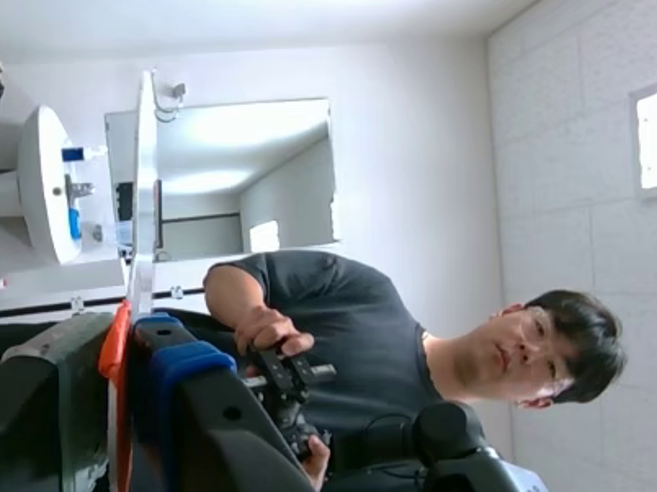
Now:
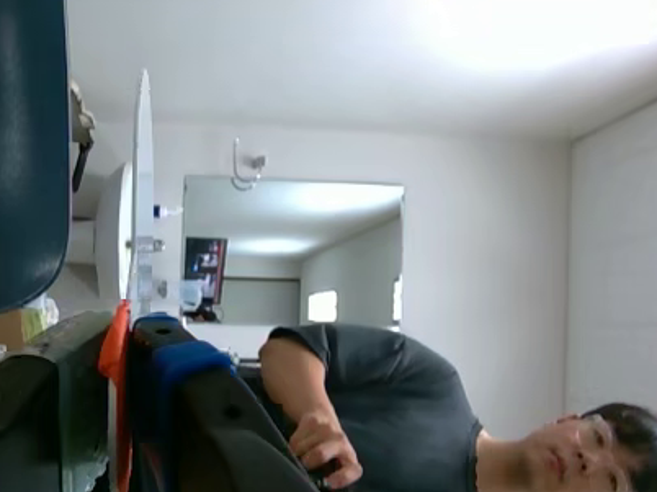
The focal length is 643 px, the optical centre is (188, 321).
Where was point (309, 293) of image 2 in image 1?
[250, 226]
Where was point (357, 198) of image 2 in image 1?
[282, 118]
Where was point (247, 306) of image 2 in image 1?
[190, 246]
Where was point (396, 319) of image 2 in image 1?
[336, 238]
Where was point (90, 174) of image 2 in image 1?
[5, 122]
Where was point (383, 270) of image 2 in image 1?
[318, 192]
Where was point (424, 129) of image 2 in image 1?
[341, 39]
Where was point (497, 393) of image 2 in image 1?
[439, 295]
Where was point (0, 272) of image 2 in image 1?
out of view
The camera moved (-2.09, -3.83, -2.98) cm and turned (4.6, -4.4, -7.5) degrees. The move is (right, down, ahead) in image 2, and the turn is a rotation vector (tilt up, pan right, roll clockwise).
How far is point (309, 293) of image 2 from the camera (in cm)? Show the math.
In image 1: (250, 226)
Lens distortion: small
Without the rotation = (250, 226) rotated by (-4.6, 4.4, 7.5) degrees = (308, 290)
Shift in y = 290 - 293 = -3 px, too small to triangulate
Estimated depth ≈ 307.4 cm
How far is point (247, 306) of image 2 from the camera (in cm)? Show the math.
In image 1: (190, 246)
Lens distortion: small
Without the rotation = (190, 246) rotated by (-4.6, 4.4, 7.5) degrees = (246, 302)
Shift in y = 302 - 306 = -4 px, too small to triangulate
Estimated depth ≈ 307.9 cm
